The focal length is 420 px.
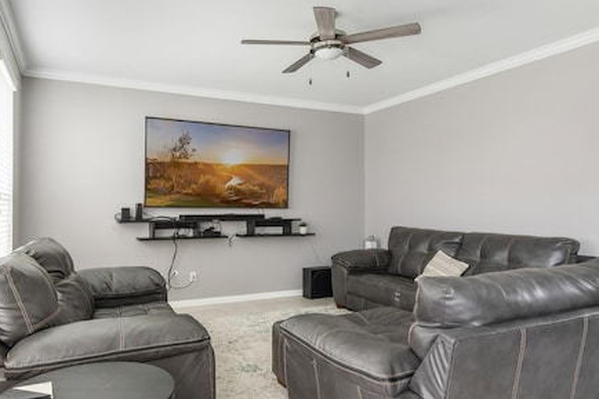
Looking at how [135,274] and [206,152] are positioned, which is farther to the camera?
[206,152]

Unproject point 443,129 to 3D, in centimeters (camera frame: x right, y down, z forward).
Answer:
(163, -81, 492)

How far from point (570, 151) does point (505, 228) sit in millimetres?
912

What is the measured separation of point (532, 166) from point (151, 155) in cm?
388

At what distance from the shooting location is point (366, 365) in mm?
1539

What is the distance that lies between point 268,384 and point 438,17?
9.50ft

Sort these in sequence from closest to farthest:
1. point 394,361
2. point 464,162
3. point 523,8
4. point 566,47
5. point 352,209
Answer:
point 394,361 → point 523,8 → point 566,47 → point 464,162 → point 352,209

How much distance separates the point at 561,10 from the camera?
3.16 meters

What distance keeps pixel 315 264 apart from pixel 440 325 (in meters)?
4.28

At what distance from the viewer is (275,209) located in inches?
214

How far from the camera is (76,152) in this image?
170 inches

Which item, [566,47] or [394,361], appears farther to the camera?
[566,47]

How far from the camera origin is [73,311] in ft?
7.48

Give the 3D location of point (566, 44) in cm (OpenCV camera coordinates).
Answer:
(224, -131, 372)

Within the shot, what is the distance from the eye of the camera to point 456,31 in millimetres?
3471

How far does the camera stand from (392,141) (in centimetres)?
563

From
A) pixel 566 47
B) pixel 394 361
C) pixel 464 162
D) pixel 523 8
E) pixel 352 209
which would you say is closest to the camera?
pixel 394 361

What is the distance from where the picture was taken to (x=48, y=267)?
2601 mm

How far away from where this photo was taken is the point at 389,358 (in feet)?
4.97

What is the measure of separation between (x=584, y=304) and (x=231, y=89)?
4.16 m

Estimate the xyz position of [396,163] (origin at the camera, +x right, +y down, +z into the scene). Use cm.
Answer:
(125, -47, 557)

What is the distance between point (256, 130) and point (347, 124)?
4.67 feet

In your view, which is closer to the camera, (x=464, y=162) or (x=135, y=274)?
(x=135, y=274)
